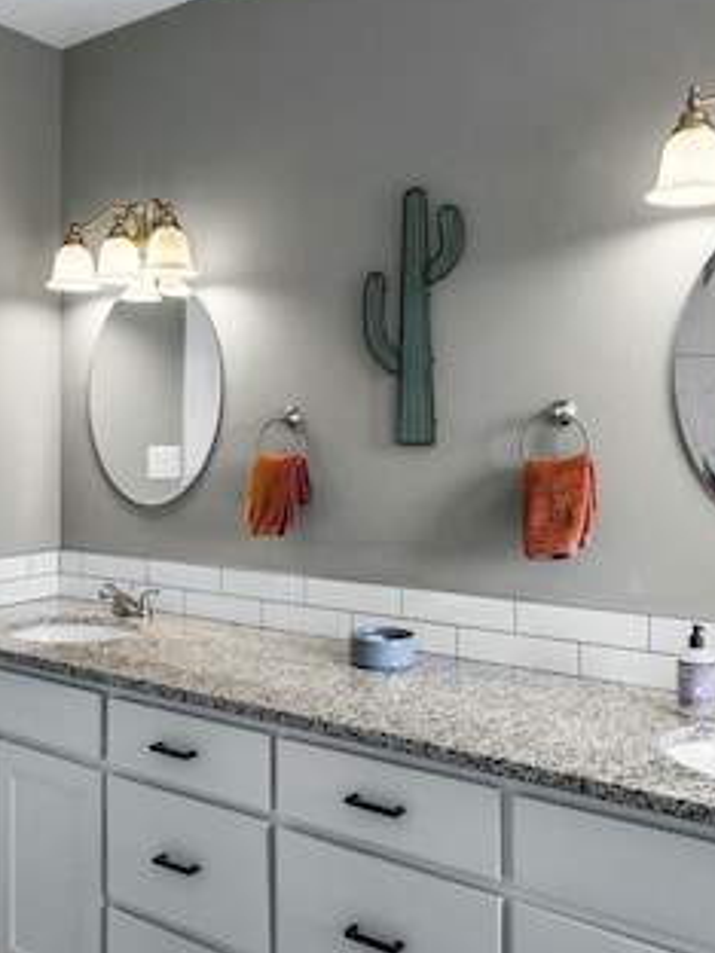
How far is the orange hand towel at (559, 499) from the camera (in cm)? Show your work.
Opposite edges: (559, 456), (559, 560)
True size: about 22.0 cm
Size in the image = 560 - 456 = 104 px
Focal length: about 970 px
Depth = focal length * true size / size in the image = 970 * 22.0 / 104 = 205.2 cm
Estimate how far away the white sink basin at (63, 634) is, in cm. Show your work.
Opposite edges: (9, 633), (131, 633)
True size: about 34.8 cm
Size in the image = 131 - 9 = 122 px
Depth = focal length * true size / size in the image = 970 * 34.8 / 122 = 276.7 cm
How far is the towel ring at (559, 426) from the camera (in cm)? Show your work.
Opposite edges: (518, 442), (592, 443)
True size: about 16.5 cm
Size in the image = sqrt((592 - 518)^2 + (443 - 442)^2) = 74 px
Depth = focal length * true size / size in the image = 970 * 16.5 / 74 = 216.3 cm
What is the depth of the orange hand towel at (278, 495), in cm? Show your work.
Opposite edges: (278, 453), (278, 536)
True size: about 21.9 cm
Size in the image = 536 - 453 = 83 px
Depth = focal length * true size / size in the image = 970 * 21.9 / 83 = 255.9 cm
